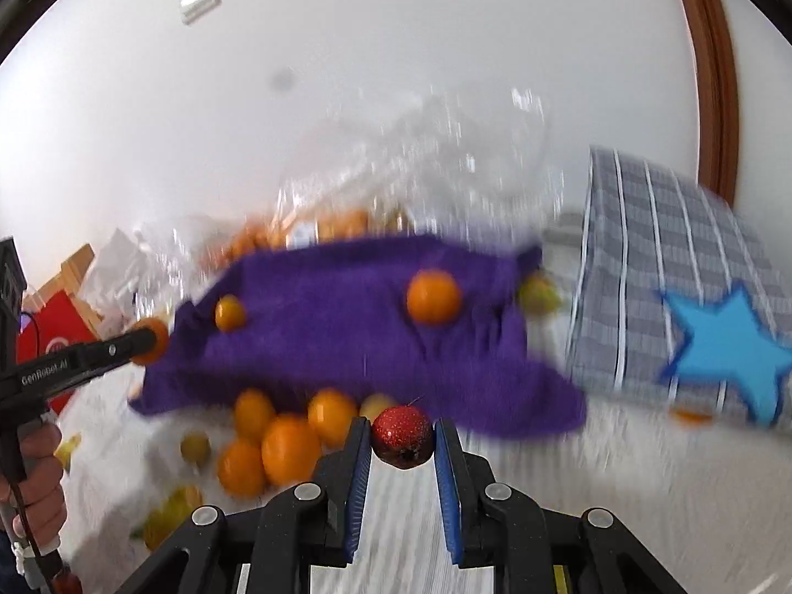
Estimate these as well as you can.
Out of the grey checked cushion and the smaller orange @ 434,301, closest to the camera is the grey checked cushion.
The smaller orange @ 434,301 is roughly 1.7 in across.
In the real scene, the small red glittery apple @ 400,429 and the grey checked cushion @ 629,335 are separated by 7.4 in, point to point.
